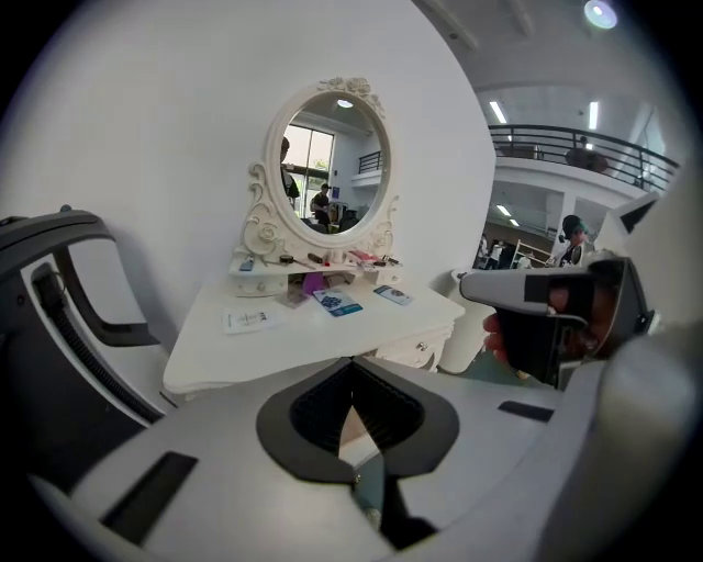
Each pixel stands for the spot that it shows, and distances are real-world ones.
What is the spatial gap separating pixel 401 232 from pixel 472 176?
0.928 metres

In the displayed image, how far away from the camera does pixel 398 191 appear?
0.718 m

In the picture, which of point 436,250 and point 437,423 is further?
point 436,250

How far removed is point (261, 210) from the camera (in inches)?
19.05

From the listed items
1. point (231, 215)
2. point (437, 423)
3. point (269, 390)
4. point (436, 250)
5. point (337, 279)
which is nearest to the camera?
point (437, 423)

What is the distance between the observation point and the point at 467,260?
144.2 cm

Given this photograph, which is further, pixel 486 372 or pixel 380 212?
pixel 486 372

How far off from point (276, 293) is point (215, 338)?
9.10 inches

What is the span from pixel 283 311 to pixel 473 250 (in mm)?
1814

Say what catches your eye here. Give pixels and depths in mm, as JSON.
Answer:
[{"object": "tabletop", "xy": [287, 335], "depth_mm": 362}]

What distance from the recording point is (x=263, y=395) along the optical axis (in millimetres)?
62

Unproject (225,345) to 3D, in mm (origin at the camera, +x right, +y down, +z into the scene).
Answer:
(-265, 139, 291)

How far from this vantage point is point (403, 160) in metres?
0.664

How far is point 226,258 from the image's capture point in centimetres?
49.3

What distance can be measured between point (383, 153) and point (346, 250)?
46.8 centimetres

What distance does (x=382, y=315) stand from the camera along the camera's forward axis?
0.516 metres

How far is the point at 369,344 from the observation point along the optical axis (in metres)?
0.391

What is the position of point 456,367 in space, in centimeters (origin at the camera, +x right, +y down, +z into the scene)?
(87.3, 72.2, 114.0)
